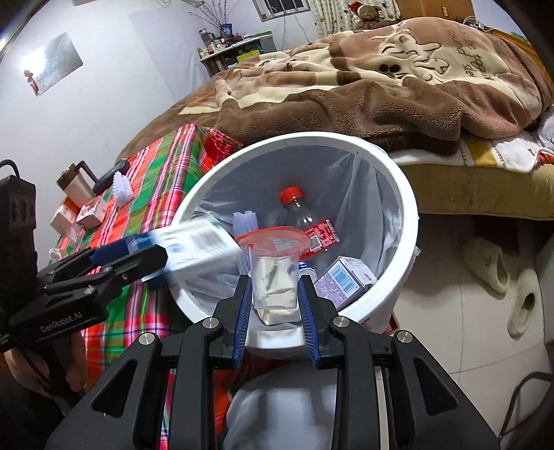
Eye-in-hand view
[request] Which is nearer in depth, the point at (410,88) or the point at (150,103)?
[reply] the point at (410,88)
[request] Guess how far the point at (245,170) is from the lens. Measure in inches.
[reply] Looks like 10.7 inches.
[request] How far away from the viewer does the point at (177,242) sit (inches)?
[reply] About 7.3 inches from the camera.
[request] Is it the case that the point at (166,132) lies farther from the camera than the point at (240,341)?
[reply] yes
